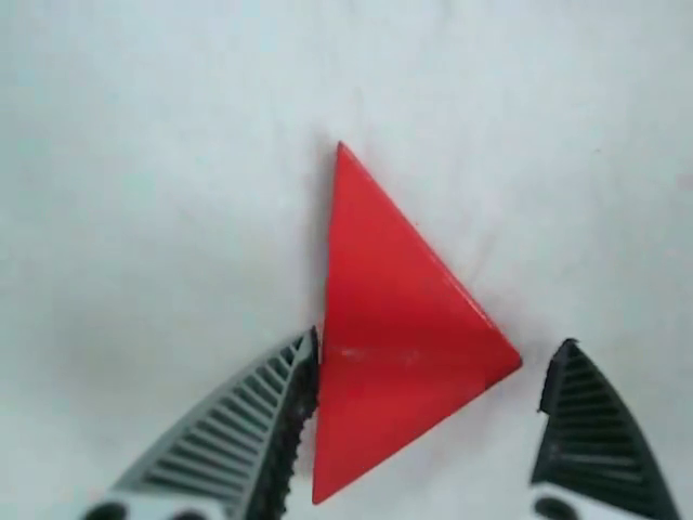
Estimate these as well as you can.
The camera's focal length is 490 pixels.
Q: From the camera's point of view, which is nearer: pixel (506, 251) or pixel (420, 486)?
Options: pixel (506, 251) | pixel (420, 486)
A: pixel (506, 251)
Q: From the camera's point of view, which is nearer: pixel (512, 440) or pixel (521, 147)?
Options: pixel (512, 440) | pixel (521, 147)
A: pixel (521, 147)
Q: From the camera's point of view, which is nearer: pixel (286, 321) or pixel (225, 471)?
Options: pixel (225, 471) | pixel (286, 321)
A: pixel (225, 471)
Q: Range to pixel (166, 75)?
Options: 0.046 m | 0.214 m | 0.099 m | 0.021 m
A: 0.099 m
